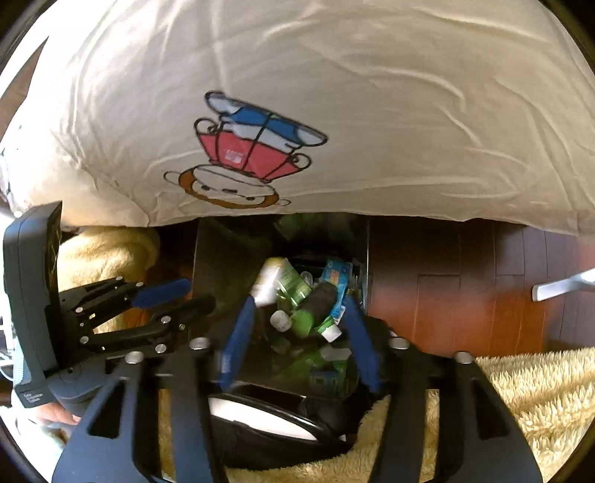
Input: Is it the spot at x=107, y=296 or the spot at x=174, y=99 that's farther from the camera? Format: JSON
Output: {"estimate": "spot at x=107, y=296"}
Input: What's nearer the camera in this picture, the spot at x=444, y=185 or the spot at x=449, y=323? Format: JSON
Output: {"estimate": "spot at x=444, y=185"}
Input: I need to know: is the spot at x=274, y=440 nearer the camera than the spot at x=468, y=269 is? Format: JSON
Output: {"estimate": true}
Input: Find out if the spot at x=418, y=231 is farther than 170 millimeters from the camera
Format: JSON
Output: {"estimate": true}
